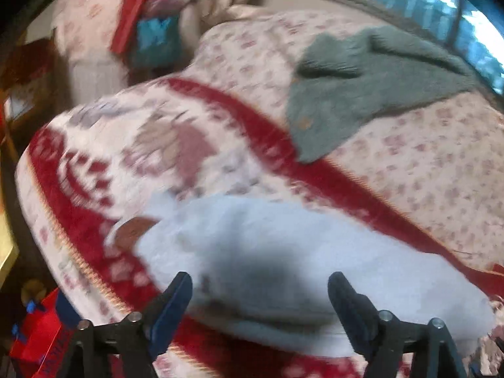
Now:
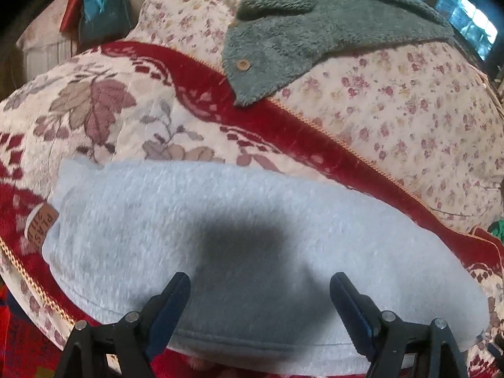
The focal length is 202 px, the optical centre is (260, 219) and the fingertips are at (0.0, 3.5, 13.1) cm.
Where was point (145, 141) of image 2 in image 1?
[228, 190]
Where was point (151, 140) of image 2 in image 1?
[234, 189]
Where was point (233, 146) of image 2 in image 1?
[300, 200]
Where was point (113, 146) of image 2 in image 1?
[202, 191]
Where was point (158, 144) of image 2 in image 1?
[240, 193]
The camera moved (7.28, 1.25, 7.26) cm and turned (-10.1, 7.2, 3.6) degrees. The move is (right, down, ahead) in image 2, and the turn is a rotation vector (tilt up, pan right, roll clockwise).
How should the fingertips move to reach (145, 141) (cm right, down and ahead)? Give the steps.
In image 1: (228, 190)
Lens distortion: too large to triangulate
Depth by eye ≈ 25.6 cm
Right of the camera ≈ -17.6 cm
Down from the camera ≈ -11.8 cm
Offset = (right, down, depth) − fingertips = (-17.6, -11.8, 25.6) − (0.0, 3.5, 13.1) = (-17.6, -15.3, 12.5) cm
Would the fingertips close on that exact spot? no
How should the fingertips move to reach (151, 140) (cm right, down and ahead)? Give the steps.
In image 1: (234, 189)
Lens distortion: too large to triangulate
Depth by eye ≈ 26.4 cm
Right of the camera ≈ -16.8 cm
Down from the camera ≈ -12.2 cm
Offset = (right, down, depth) − fingertips = (-16.8, -12.2, 26.4) − (0.0, 3.5, 13.1) = (-16.8, -15.7, 13.3) cm
Would the fingertips close on that exact spot? no
